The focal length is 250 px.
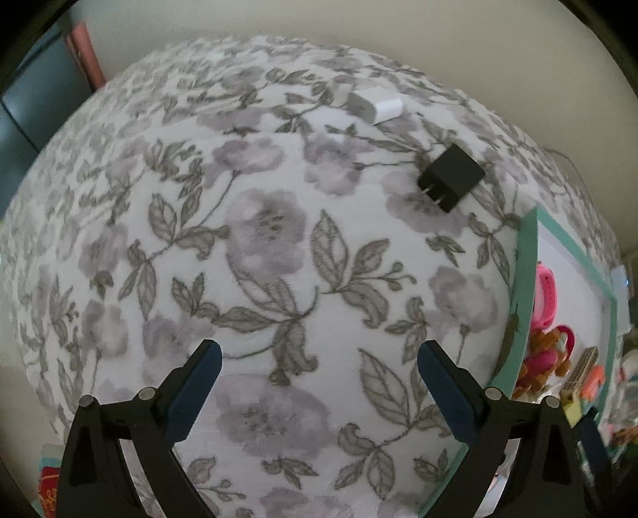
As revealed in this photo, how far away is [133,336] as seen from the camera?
139 mm

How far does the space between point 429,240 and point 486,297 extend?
0.216ft

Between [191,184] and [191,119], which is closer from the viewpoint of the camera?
[191,184]

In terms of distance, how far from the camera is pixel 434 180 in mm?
165

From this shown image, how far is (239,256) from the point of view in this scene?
16.2 cm

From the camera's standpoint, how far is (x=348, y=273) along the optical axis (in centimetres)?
16.1

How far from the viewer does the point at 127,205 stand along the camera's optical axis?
0.17 meters

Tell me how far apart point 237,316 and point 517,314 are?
206mm

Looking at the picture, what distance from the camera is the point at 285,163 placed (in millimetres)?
187

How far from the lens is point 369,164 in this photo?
0.624ft

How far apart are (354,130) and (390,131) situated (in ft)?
0.12

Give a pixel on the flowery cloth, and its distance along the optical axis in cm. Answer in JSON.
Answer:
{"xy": [255, 239], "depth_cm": 16.6}

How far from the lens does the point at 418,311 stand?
0.15 meters

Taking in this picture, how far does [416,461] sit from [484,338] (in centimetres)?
10.2

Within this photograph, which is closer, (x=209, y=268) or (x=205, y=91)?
(x=209, y=268)

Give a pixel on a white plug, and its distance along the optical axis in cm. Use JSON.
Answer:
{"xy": [374, 106], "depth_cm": 18.5}

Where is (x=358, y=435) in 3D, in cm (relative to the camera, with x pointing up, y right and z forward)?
(-10.2, 2.5, 12.9)

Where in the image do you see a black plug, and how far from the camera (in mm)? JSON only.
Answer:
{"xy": [451, 176], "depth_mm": 161}

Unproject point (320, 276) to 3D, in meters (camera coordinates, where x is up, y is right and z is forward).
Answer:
(-0.002, 0.002, 0.160)

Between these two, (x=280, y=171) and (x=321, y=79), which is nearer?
(x=280, y=171)
